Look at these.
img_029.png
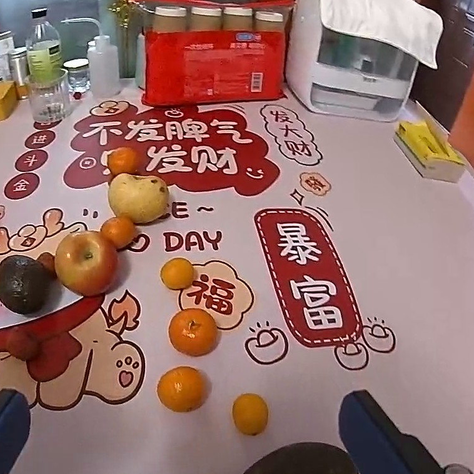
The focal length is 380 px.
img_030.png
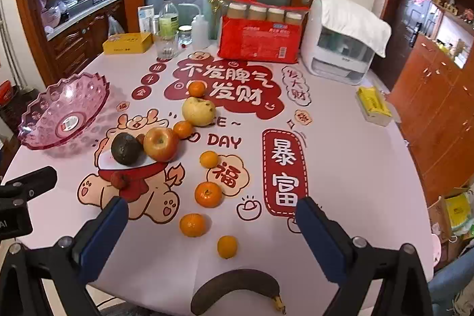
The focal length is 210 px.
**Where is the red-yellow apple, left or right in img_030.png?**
left

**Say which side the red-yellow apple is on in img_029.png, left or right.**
left

